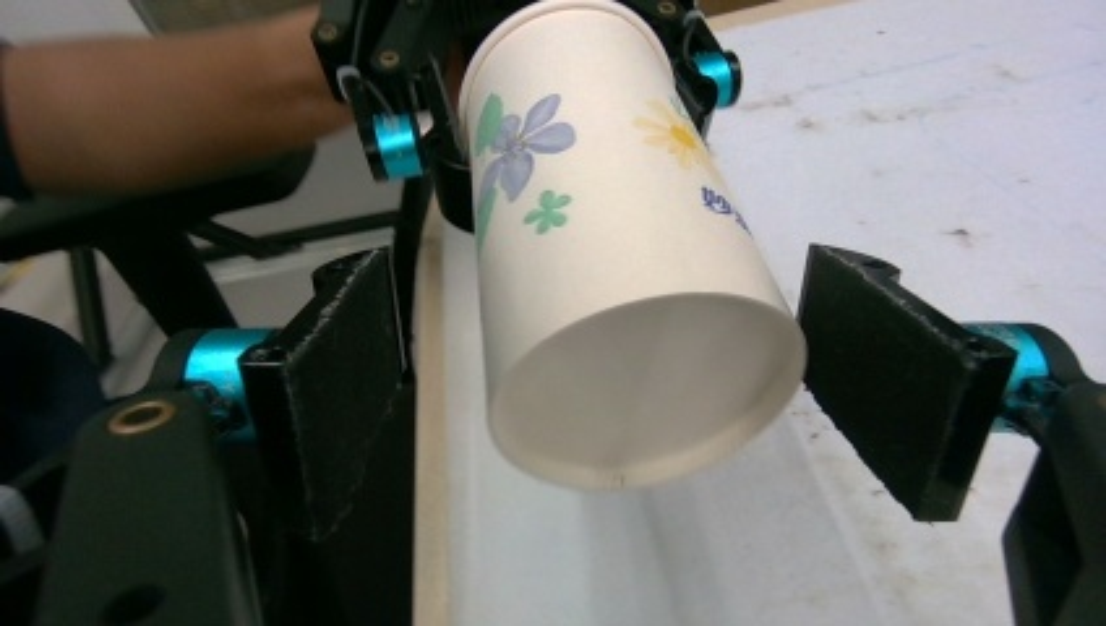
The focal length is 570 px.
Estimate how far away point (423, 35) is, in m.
0.156
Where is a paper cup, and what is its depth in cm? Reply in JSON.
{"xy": [648, 348], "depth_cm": 8.7}
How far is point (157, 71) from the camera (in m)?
0.316
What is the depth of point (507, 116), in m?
0.111
